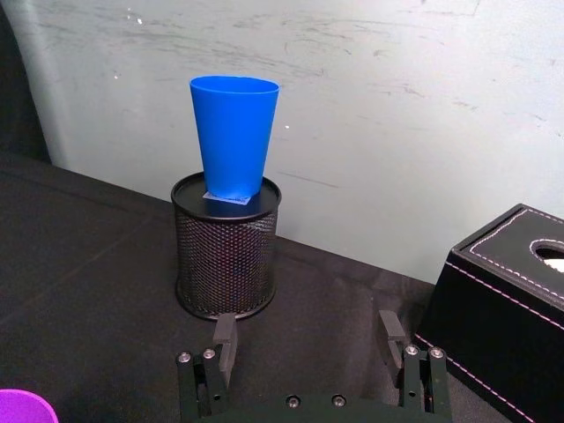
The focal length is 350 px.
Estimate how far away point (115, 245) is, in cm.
35.3
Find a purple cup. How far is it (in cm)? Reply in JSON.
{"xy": [20, 405], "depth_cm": 19.6}
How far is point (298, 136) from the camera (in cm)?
61.3
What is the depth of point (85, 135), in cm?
85.9
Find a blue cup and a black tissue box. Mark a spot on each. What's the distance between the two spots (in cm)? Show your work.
Blue cup: at (233, 106), depth ~ 22.1 cm
Black tissue box: at (494, 313), depth ~ 21.7 cm
Difference across the image ~ 21.1 cm
Depth difference = 22.1 - 21.7 = 0.4 cm
Distance = sqrt(difference across the image**2 + depth difference**2) = sqrt(21.1**2 + 0.4**2) = 21.1 cm
